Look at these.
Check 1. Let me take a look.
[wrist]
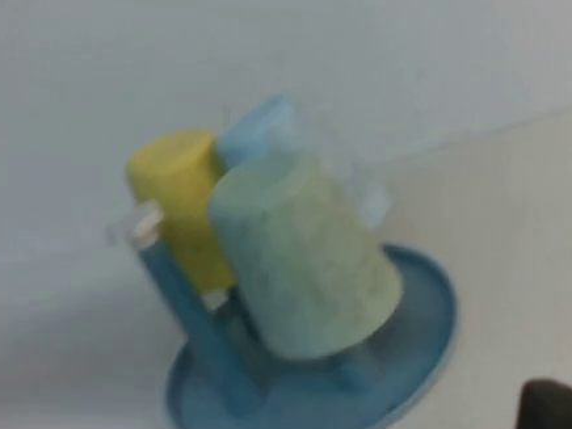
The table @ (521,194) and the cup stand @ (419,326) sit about 5 in from each other.
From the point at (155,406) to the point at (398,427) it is 7 in.
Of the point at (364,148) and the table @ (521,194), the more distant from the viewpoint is the point at (364,148).
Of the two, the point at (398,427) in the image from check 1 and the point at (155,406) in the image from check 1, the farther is the point at (155,406) in the image from check 1.
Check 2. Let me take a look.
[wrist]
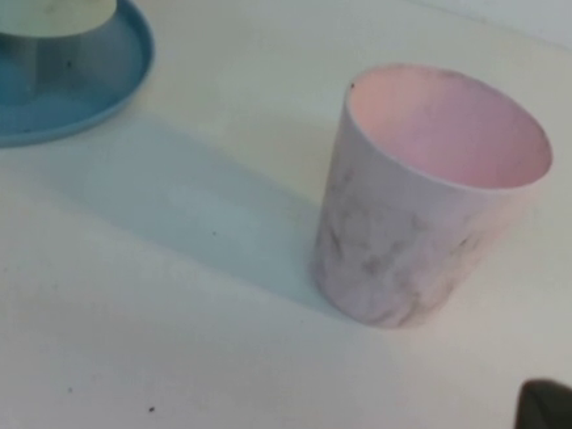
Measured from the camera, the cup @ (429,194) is 10 in away.
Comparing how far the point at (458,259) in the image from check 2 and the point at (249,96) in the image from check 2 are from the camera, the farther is the point at (249,96) in the image from check 2.
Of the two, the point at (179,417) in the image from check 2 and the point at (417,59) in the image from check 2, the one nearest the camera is the point at (179,417) in the image from check 2.
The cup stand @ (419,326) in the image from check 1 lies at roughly 18 in from the camera.
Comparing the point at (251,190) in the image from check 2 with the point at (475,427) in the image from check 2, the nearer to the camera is the point at (475,427) in the image from check 2.
